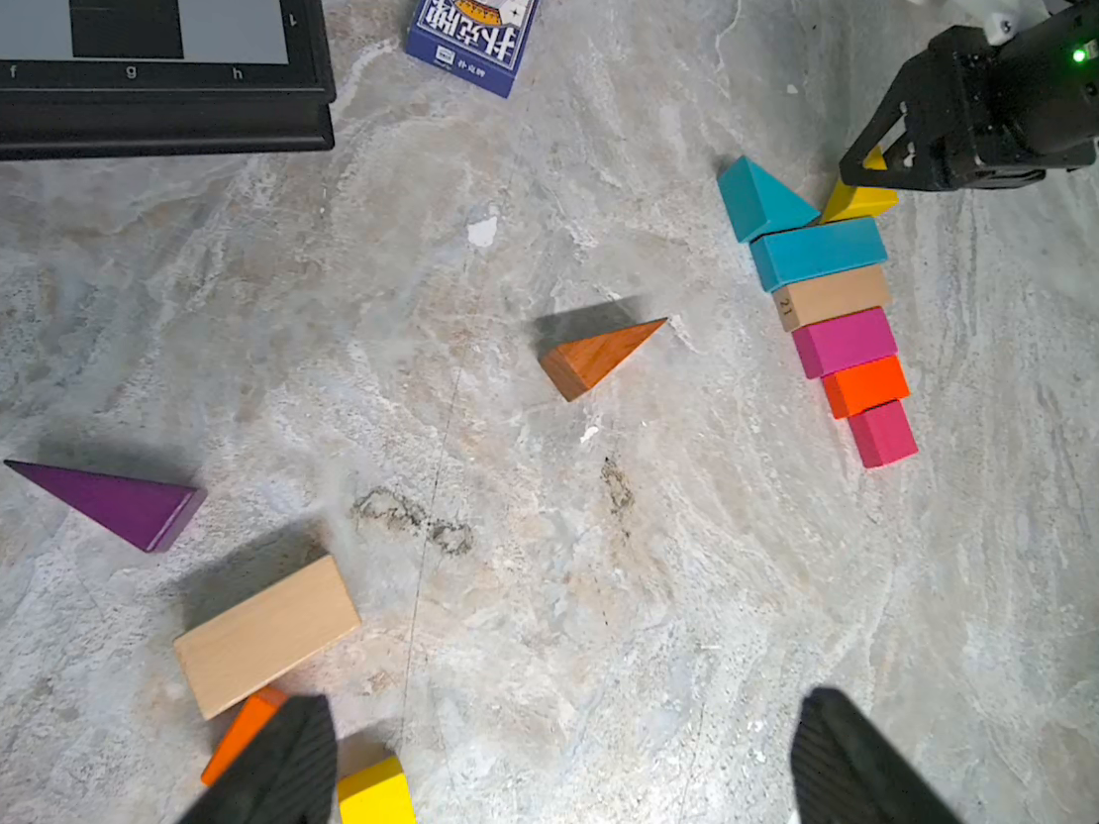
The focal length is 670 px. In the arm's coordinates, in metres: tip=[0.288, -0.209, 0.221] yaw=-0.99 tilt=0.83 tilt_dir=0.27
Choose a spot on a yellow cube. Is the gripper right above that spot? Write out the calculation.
Yellow cube: pixel (379, 811)
Spot straight below the gripper: (402, 622)
Error right in the picture ≈ -0.007 m
Error up in the picture ≈ -0.060 m
Picture right, in the arm's axes = (cos(yaw), sin(yaw)) = (cos(-0.99), sin(-0.99)) = (0.549, -0.836)
Picture up, in the arm's axes = (-sin(yaw), cos(yaw)) = (0.836, 0.549)
Move = error right · picture right + error up · picture up = -0.007 · (0.549, -0.836) + (-0.060) · (0.836, 0.549) = (-0.054, -0.027) m
New position = tip + move = (0.288, -0.209) + (-0.054, -0.027) = (0.234, -0.236) m
Length of the move = √((-0.054)² + (-0.027)²) = 0.060 m
Lined up (within 0.02 m)? 0.060 ≥ 0.02, so no
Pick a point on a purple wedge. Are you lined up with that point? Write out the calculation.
Purple wedge: pixel (115, 504)
Spot straight below the gripper: (402, 622)
Error right in the picture ≈ -0.107 m
Error up in the picture ≈ 0.041 m
Picture right, in the arm's axes = (cos(yaw), sin(yaw)) = (cos(-0.99), sin(-0.99)) = (0.549, -0.836)
Picture up, in the arm's axes = (-sin(yaw), cos(yaw)) = (0.836, 0.549)
Move = error right · picture right + error up · picture up = -0.107 · (0.549, -0.836) + 0.041 · (0.836, 0.549) = (-0.024, 0.112) m
New position = tip + move = (0.288, -0.209) + (-0.024, 0.112) = (0.264, -0.097) m
Length of the move = √((-0.024)² + 0.112²) = 0.115 m
Lined up (within 0.02 m)? 0.115 ≥ 0.02, so no
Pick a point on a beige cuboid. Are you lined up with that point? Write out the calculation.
Beige cuboid: pixel (263, 637)
Spot straight below the gripper: (402, 622)
Error right in the picture ≈ -0.052 m
Error up in the picture ≈ -0.003 m
Picture right, in the arm's axes = (cos(yaw), sin(yaw)) = (cos(-0.99), sin(-0.99)) = (0.549, -0.836)
Picture up, in the arm's axes = (-sin(yaw), cos(yaw)) = (0.836, 0.549)
Move = error right · picture right + error up · picture up = -0.052 · (0.549, -0.836) + (-0.003) · (0.836, 0.549) = (-0.031, 0.042) m
New position = tip + move = (0.288, -0.209) + (-0.031, 0.042) = (0.257, -0.167) m
Length of the move = √((-0.031)² + 0.042²) = 0.052 m
Lined up (within 0.02 m)? 0.052 ≥ 0.02, so no
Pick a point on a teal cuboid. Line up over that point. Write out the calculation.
Teal cuboid: pixel (823, 252)
Spot straight below the gripper: (402, 622)
Error right in the picture ≈ 0.233 m
Error up in the picture ≈ 0.189 m
Picture right, in the arm's axes = (cos(yaw), sin(yaw)) = (cos(-0.99), sin(-0.99)) = (0.549, -0.836)
Picture up, in the arm's axes = (-sin(yaw), cos(yaw)) = (0.836, 0.549)
Move = error right · picture right + error up · picture up = 0.233 · (0.549, -0.836) + 0.189 · (0.836, 0.549) = (0.286, -0.091) m
New position = tip + move = (0.288, -0.209) + (0.286, -0.091) = (0.574, -0.300) m
Length of the move = √(0.286² + (-0.091)²) = 0.300 m
Lined up before the move (within 0.02 m)? 0.300 ≥ 0.02, so no
